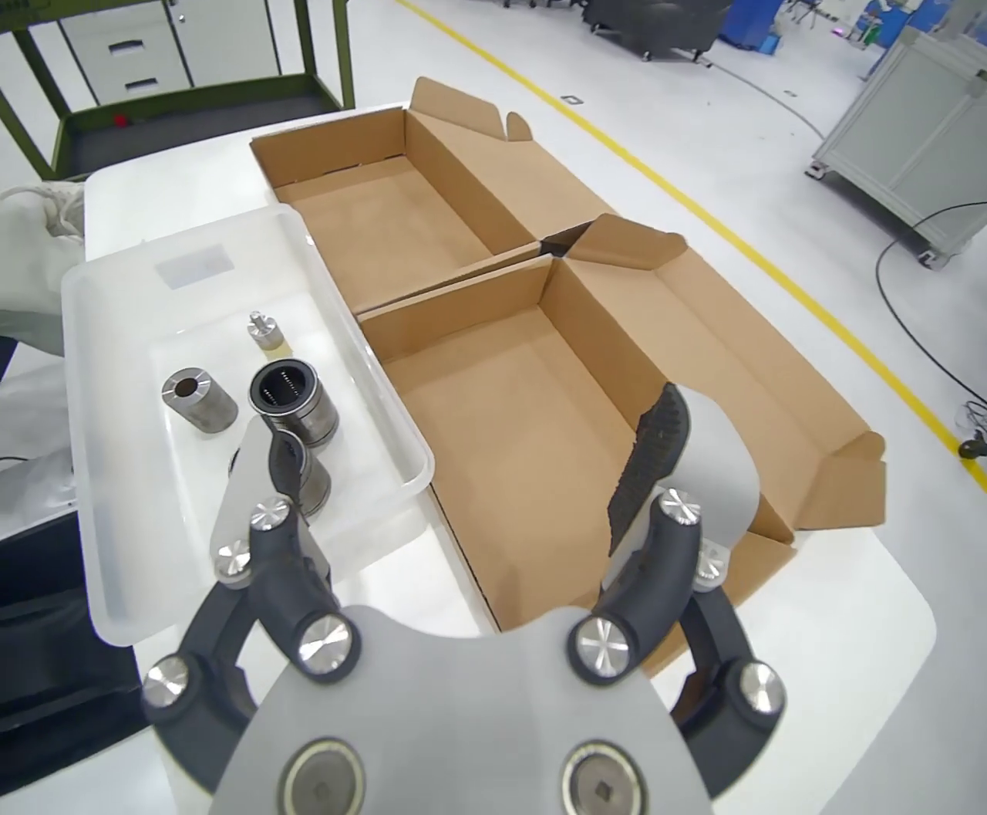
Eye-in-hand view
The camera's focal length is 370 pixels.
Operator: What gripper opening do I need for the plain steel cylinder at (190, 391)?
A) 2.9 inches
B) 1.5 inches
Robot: B)
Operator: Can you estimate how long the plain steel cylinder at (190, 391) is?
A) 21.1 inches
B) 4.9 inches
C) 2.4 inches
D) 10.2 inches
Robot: C)
